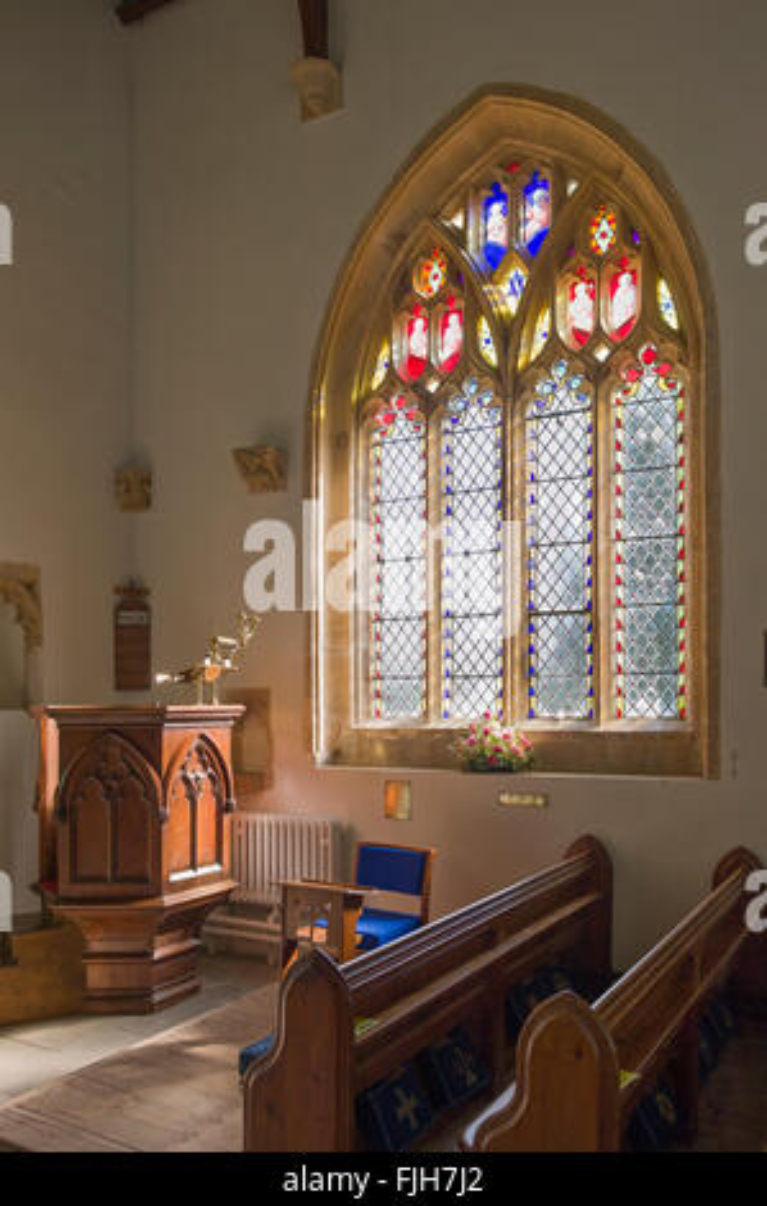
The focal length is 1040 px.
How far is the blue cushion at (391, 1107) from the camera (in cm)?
332.8
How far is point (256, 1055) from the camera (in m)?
3.532
